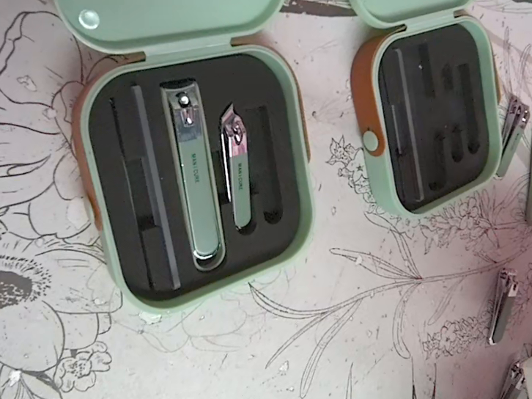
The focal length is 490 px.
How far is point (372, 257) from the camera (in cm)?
31.5
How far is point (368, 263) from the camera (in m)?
0.31
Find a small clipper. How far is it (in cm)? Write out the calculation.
Position in the image: (232, 124)
Edge pixels: (232, 105), (239, 228)
Span in the image = sqrt((239 - 232)**2 + (228 - 105)**2) = 123 px
Real span ~ 5.8 cm
Distance = focal length * real span / span in the image = 490 * 5.8 / 123 = 23.1 cm
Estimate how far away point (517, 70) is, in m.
0.38
